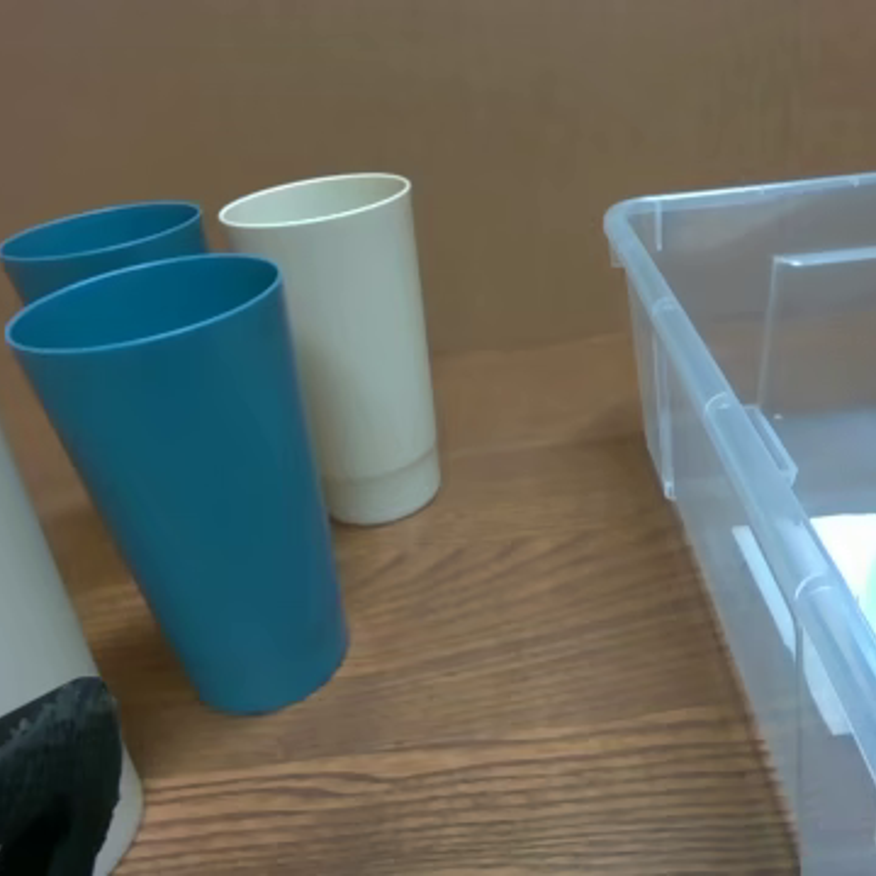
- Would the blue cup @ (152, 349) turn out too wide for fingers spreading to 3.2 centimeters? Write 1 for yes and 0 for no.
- 1
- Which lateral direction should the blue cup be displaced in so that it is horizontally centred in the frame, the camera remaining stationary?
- right
